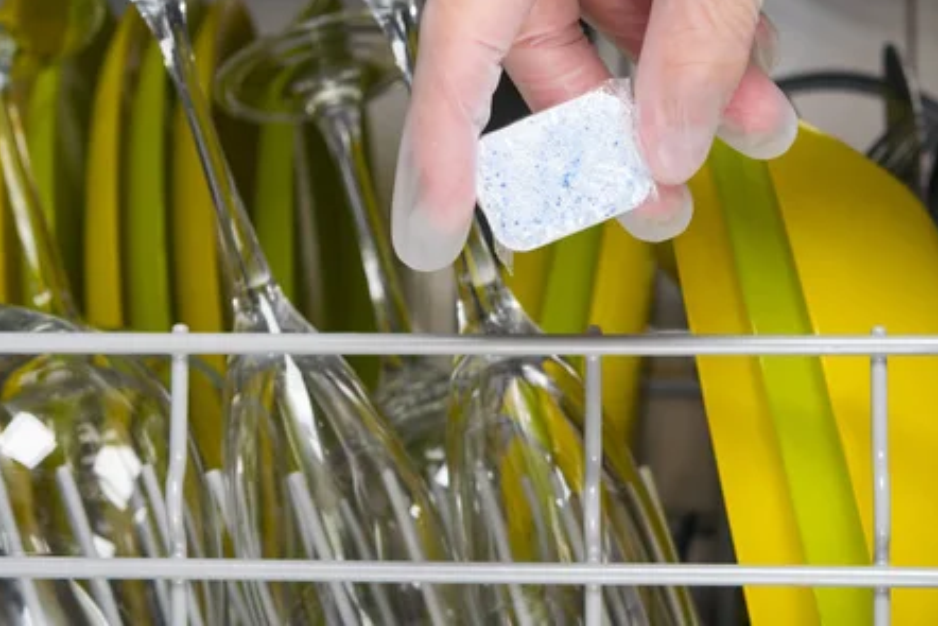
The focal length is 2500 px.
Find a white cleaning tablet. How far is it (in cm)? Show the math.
Position in the image: (563, 170)
Edge pixels: (487, 217), (633, 124)
Apparent size = sqrt((633 - 487)^2 + (217 - 124)^2) = 173 px
True size ≈ 3.5 cm
Depth = focal length * true size / apparent size = 2500 * 3.5 / 173 = 50.6 cm
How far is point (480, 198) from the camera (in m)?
0.515
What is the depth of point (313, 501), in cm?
57.9
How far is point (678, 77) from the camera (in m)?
0.520
